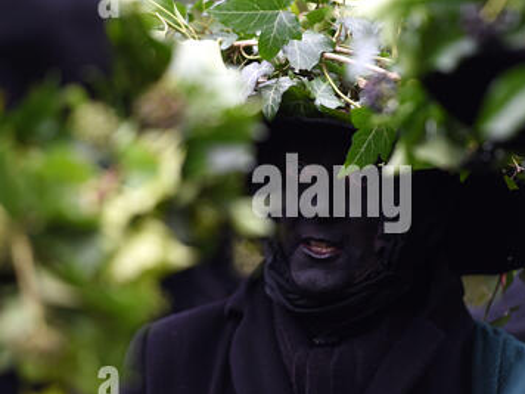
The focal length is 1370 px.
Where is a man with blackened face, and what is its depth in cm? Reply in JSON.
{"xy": [348, 295], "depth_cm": 182.1}
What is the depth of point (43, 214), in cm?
127.9
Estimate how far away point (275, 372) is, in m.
1.826
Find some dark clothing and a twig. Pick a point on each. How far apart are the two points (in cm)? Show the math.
Dark clothing: pixel (280, 384), depth ≈ 181.3 cm
Twig: pixel (336, 59), depth ≈ 180.9 cm
Gap in the image plane ≈ 43.5 cm
Depth gap = 181.3 - 180.9 = 0.4 cm
Straight-line distance = sqrt(gap in the image plane^2 + depth gap^2) = sqrt(43.5^2 + 0.4^2) = 43.5 cm
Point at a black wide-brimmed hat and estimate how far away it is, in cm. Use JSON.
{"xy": [469, 216], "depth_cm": 191.8}
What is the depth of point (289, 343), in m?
1.852
